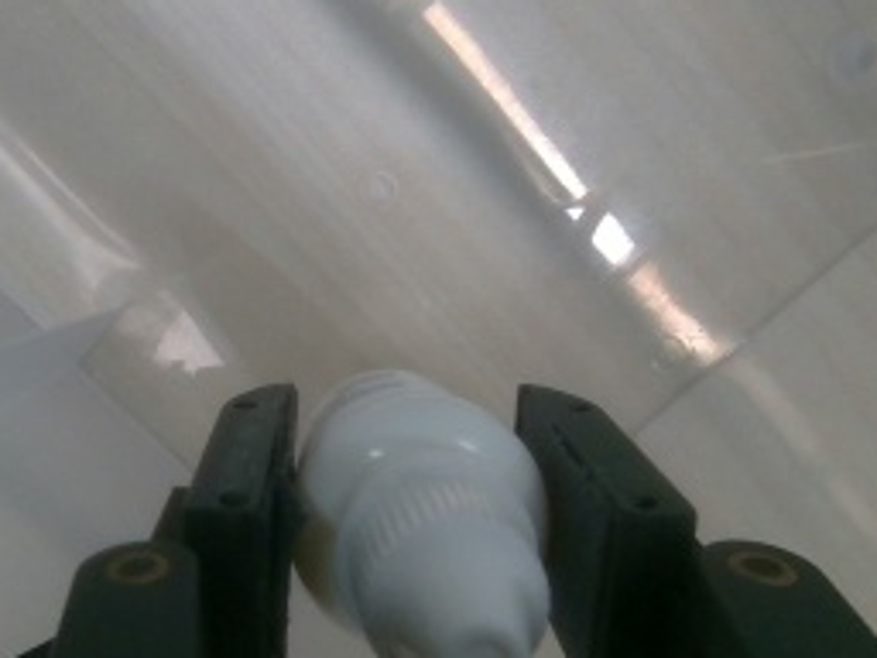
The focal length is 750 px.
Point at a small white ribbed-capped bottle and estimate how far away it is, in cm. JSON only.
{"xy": [426, 532], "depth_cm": 7.5}
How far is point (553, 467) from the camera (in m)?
0.090
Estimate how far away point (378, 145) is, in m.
0.146
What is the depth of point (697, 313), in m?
0.155
